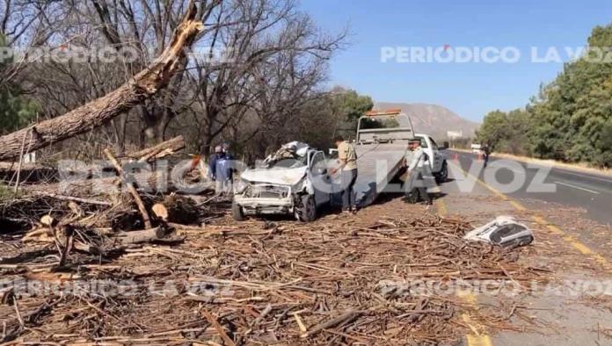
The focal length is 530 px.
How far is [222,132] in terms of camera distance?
30.8m

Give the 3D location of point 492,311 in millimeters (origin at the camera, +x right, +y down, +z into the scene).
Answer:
(1882, 1395, 5363)

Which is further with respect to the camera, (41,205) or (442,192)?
(442,192)

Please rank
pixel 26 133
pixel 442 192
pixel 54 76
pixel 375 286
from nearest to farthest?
1. pixel 375 286
2. pixel 26 133
3. pixel 442 192
4. pixel 54 76

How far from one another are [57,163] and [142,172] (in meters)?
1.81

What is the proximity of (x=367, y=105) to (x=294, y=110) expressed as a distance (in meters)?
39.1

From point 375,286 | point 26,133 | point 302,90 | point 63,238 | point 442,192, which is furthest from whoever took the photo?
point 302,90

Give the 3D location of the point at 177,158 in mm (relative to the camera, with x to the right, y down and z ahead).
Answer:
(-4219, -475, 17438)

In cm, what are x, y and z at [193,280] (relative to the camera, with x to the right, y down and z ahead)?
(-131, 125, 618)

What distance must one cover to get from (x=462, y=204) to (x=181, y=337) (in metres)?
10.4

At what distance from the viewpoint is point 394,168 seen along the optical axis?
1487 centimetres

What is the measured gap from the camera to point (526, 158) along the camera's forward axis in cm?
6003

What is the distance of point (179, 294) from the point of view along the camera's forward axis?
18.9ft

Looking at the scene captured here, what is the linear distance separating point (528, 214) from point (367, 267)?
6415 millimetres

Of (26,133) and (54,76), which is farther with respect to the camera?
(54,76)

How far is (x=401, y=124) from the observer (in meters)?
19.5

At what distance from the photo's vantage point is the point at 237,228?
9469mm

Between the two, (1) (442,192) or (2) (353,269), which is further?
(1) (442,192)

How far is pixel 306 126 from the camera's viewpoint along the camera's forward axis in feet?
109

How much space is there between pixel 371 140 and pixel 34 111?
12.8m

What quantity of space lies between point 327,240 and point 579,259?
12.0 ft

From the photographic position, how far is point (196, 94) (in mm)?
24984

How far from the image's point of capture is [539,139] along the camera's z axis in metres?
54.7
